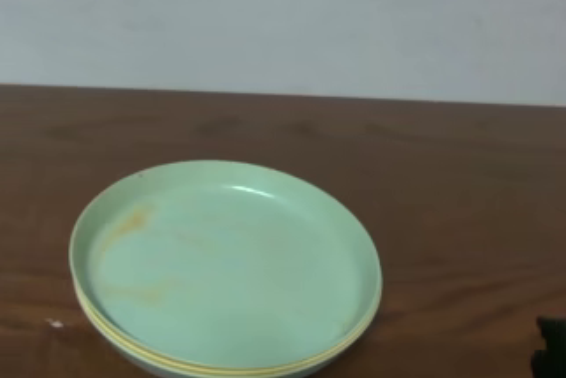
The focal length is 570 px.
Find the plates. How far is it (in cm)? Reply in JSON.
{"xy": [225, 271], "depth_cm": 35.0}
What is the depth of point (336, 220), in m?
0.38
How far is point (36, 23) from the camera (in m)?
0.56
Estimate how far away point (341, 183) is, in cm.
46.0
